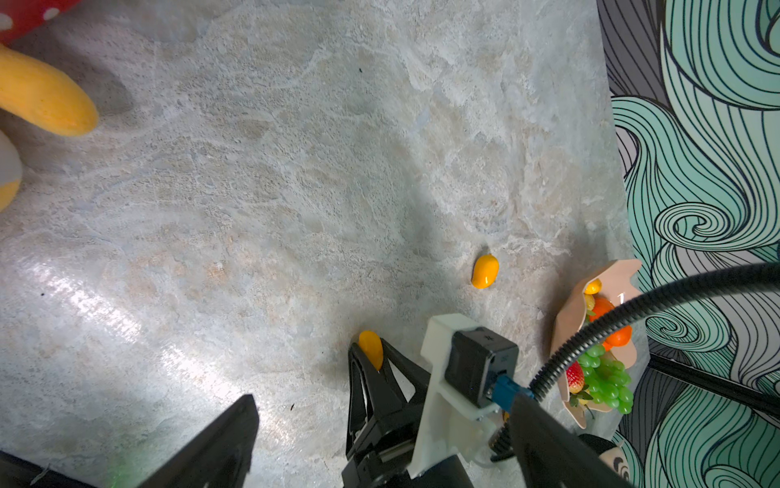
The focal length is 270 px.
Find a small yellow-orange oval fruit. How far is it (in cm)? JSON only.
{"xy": [486, 266], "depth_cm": 31.7}
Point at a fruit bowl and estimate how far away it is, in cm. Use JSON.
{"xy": [616, 273], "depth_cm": 44.5}
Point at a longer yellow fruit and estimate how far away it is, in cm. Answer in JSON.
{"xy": [63, 107], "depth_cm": 12.7}
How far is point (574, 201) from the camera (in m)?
0.433
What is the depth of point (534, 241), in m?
0.391
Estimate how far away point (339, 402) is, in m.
0.263
